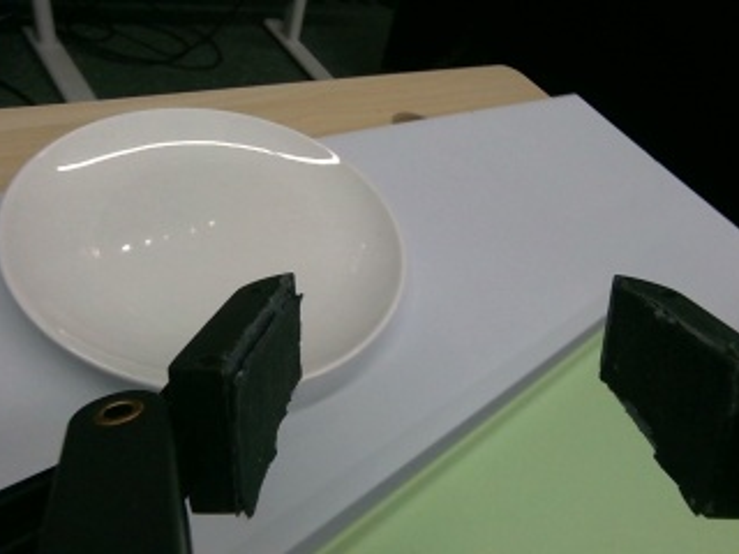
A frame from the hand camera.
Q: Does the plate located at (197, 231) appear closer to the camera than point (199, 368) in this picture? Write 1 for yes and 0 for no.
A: 0
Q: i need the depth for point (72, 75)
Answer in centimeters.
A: Roughly 144.6 cm.
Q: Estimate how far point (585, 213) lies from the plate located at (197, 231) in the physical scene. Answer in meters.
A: About 0.325 m apart.
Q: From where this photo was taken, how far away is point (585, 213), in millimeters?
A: About 434 mm.
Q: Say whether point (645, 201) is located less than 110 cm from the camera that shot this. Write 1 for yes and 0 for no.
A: 1
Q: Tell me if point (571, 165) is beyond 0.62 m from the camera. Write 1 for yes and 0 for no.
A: 0
